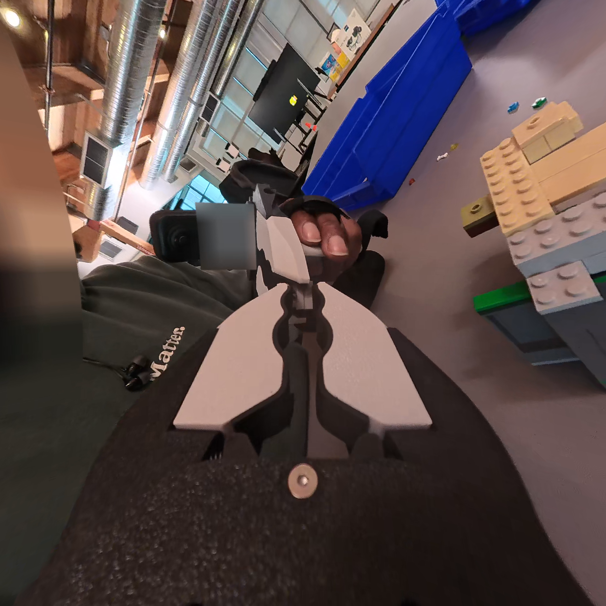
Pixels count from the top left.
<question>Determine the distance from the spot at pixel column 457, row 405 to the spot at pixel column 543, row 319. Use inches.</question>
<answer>Somewhere around 3.5in.</answer>
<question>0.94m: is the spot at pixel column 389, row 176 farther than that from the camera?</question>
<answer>No.</answer>
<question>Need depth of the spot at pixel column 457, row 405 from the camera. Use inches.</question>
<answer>Close to 2.7in.</answer>
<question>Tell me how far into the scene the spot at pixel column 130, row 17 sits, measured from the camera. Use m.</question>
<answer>Roughly 2.536m.</answer>
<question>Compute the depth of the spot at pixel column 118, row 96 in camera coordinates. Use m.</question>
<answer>I'd estimate 2.976m.</answer>
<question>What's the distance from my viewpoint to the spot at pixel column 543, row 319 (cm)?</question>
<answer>I'd estimate 11.8cm.</answer>
